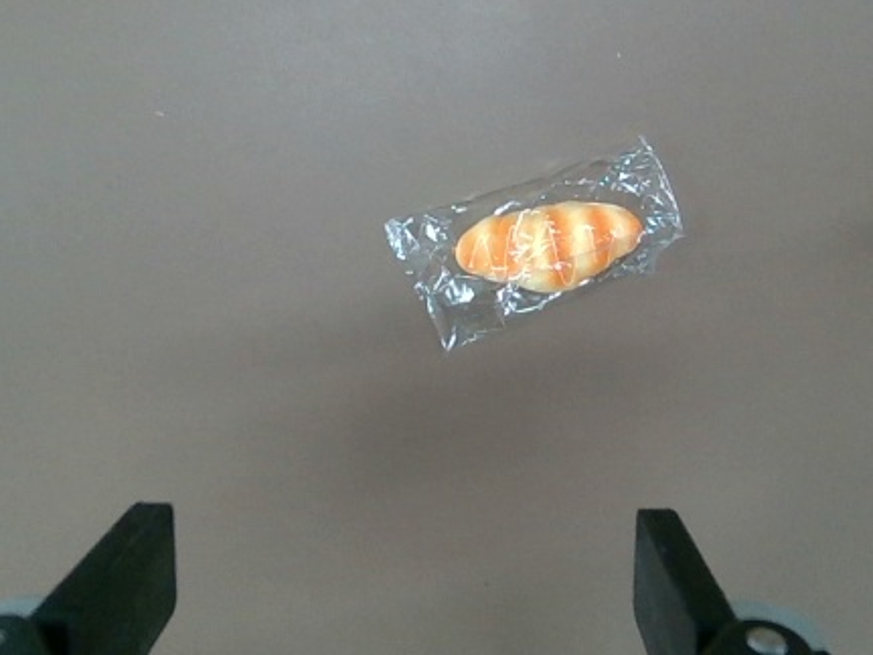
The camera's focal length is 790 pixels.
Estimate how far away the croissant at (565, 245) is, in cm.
56.4
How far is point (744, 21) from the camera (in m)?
0.563
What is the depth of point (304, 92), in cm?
56.5
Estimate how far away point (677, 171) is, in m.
0.575
